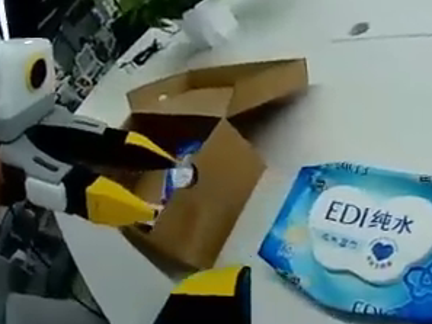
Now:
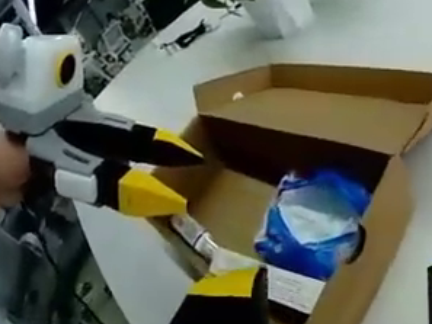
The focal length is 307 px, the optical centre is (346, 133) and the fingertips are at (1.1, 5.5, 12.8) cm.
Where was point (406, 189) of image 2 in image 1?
[254, 150]
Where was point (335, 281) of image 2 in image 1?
[173, 203]
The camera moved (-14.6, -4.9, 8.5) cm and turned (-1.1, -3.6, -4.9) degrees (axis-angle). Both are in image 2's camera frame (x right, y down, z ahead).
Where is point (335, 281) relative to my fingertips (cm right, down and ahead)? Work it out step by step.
In image 1: (173, 203)
Lens distortion: too large to triangulate
Depth by eye ≈ 18.0 cm
Right of the camera ≈ -0.7 cm
Down from the camera ≈ 9.4 cm
Offset = (right, down, depth) - fingertips = (-0.7, 9.4, 18.0) - (1.1, 5.5, 12.8) = (-1.8, 3.9, 5.2) cm
Between the fingers? no
